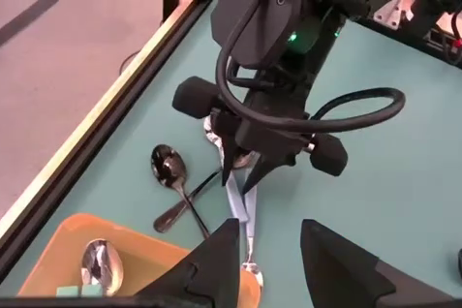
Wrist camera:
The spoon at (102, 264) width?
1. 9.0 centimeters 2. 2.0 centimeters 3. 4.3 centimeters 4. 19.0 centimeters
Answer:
3
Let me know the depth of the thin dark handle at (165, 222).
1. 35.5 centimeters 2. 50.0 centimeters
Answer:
1
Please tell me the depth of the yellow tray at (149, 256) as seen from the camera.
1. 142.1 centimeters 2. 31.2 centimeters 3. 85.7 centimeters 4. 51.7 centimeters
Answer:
2
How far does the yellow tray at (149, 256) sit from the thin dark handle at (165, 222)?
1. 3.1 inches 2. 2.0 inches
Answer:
2
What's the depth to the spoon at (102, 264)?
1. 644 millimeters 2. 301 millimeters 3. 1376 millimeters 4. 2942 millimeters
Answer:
2
